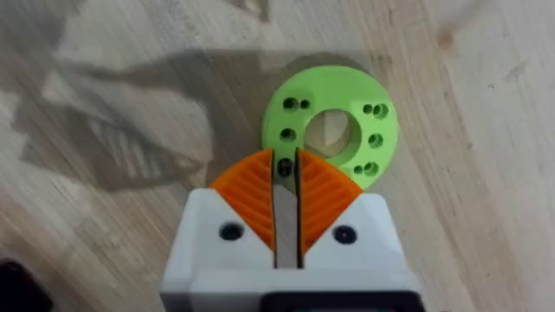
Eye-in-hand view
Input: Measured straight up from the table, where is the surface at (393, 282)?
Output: 13.6 cm
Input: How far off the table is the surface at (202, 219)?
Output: 10.0 cm
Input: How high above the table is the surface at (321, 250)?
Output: 11.9 cm
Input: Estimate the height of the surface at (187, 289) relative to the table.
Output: 12.7 cm
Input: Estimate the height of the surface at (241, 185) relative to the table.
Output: 7.9 cm
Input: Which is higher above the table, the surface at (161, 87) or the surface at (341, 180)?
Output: The surface at (341, 180)
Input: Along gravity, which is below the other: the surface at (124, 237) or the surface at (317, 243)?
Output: The surface at (124, 237)
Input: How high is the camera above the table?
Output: 20.8 cm
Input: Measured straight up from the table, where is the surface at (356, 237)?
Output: 11.6 cm
